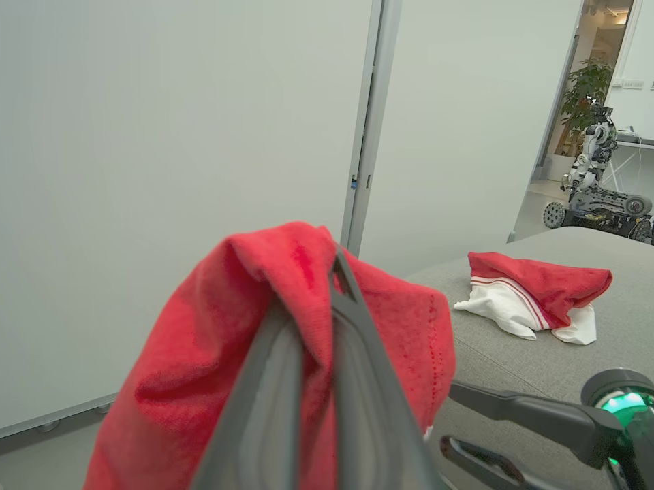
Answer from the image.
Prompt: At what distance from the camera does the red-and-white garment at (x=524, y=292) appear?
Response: 53.7 centimeters.

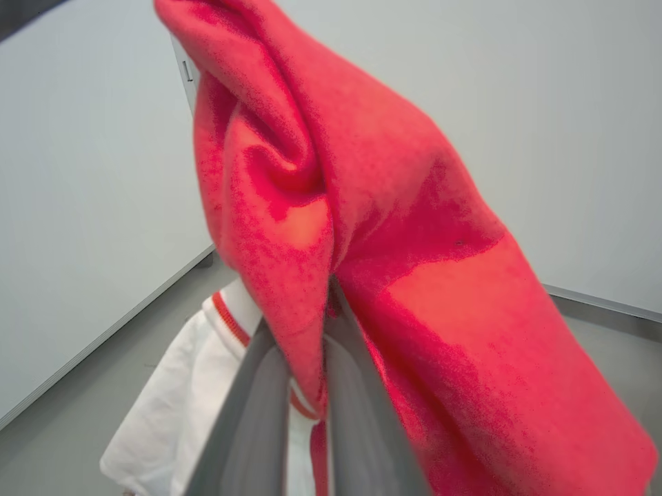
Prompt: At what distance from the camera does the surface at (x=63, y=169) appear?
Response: 46.3 centimeters.

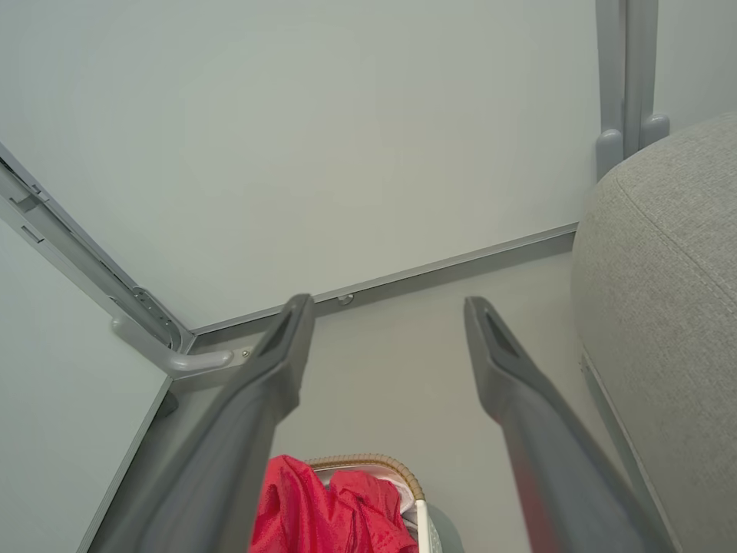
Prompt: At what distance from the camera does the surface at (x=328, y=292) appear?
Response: 81.7 centimeters.

